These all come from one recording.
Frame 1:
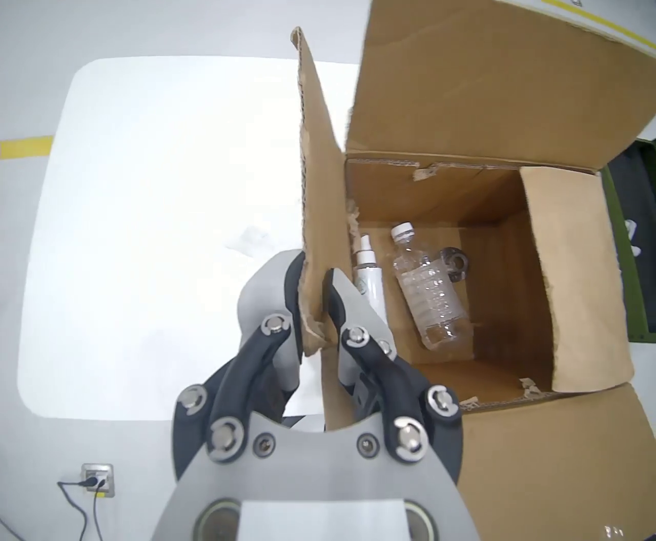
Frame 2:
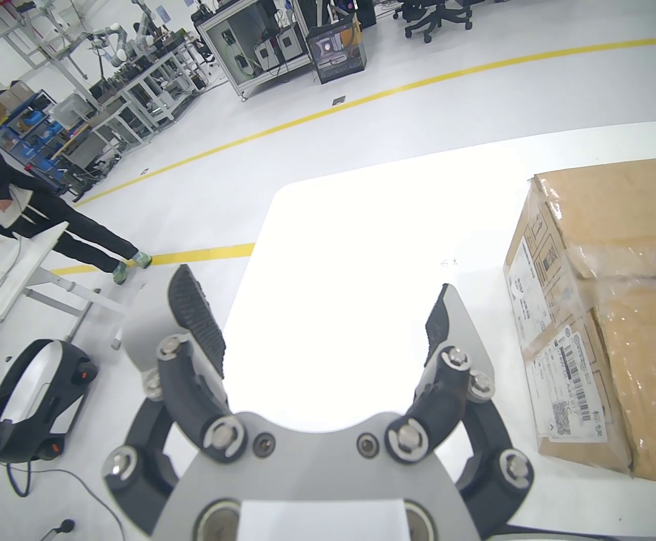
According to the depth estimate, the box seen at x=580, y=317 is 166 mm from the camera.
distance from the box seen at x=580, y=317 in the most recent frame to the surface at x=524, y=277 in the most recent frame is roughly 108 mm
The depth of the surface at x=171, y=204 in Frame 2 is 2246 mm.
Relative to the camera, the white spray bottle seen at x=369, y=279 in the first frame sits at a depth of 332 mm.
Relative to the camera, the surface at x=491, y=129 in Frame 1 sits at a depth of 211 mm.
